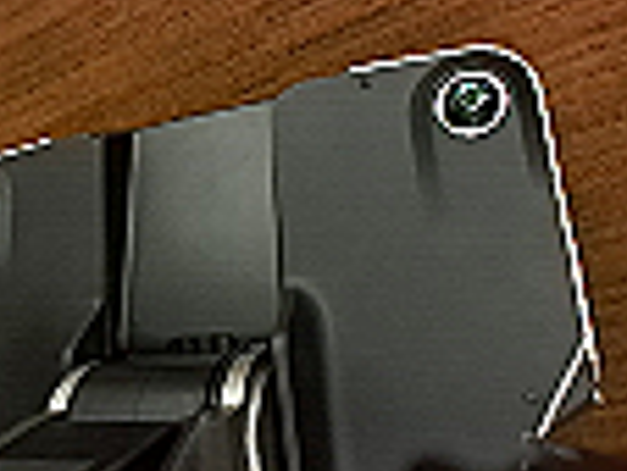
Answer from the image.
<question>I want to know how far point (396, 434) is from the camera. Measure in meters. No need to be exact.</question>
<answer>Approx. 0.39 m</answer>
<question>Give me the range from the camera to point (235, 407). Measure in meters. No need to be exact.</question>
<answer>Approx. 0.35 m</answer>
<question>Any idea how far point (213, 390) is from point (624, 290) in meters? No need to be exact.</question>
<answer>Approx. 0.52 m</answer>
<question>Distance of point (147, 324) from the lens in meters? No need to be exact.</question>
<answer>Approx. 0.49 m</answer>
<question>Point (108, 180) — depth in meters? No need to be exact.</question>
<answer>Approx. 0.51 m</answer>
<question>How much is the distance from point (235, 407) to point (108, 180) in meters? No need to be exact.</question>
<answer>Approx. 0.28 m</answer>
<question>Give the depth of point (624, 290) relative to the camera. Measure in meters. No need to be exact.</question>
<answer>Approx. 0.62 m</answer>
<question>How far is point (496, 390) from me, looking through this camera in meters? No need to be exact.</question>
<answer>Approx. 0.38 m</answer>
